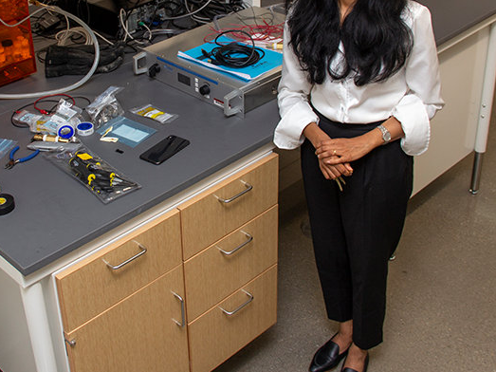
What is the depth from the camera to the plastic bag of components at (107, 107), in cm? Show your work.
Opposite edges: (85, 109), (123, 88)
Physical size across the line of sight ≈ 11.5 cm
Size in pixels = sqrt((123 - 85)^2 + (109 - 88)^2) = 43 px
Focal length ≈ 720 px
Depth = focal length * physical size / size in pixels = 720 * 11.5 / 43 = 192.6 cm
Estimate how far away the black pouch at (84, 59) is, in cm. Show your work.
Opposite edges: (44, 61), (123, 58)
Physical size across the line of sight ≈ 23.5 cm
Size in pixels = sqrt((123 - 44)^2 + (61 - 58)^2) = 79 px
Depth = focal length * physical size / size in pixels = 720 * 23.5 / 79 = 214.2 cm
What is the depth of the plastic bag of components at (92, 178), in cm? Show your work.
Opposite edges: (45, 153), (140, 187)
Physical size across the line of sight ≈ 22.8 cm
Size in pixels = sqrt((140 - 45)^2 + (187 - 153)^2) = 101 px
Depth = focal length * physical size / size in pixels = 720 * 22.8 / 101 = 162.5 cm
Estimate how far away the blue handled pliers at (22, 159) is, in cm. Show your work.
Opposite edges: (4, 168), (40, 151)
Physical size across the line of sight ≈ 9.5 cm
Size in pixels = sqrt((40 - 4)^2 + (168 - 151)^2) = 40 px
Depth = focal length * physical size / size in pixels = 720 * 9.5 / 40 = 171.0 cm
